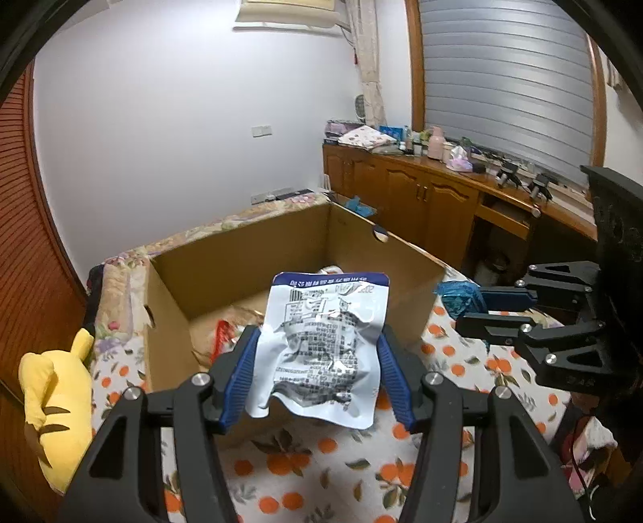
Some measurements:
What's the white snack pouch at (x=316, y=358)'s width? [centimeters]

It measures about 5.5 centimeters.

farther from camera: the white snack pouch at (x=316, y=358) or the cardboard box at (x=195, y=280)?

Farther: the cardboard box

The white snack pouch at (x=316, y=358) is how far from the cardboard box at (x=195, y=280)? [centimeters]

Somewhere around 30.1 centimeters.

